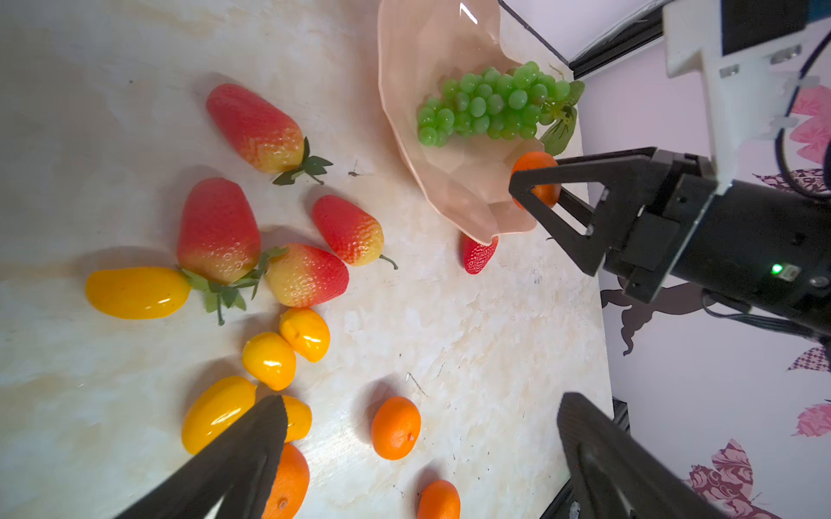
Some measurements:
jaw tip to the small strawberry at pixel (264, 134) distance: 17.2 centimeters
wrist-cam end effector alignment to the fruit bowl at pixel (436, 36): right: 2.0 centimeters and up: 13.6 centimeters
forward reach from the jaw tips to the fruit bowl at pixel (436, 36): 30.0 centimeters
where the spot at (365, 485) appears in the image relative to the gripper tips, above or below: below
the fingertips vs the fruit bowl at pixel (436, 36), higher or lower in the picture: lower
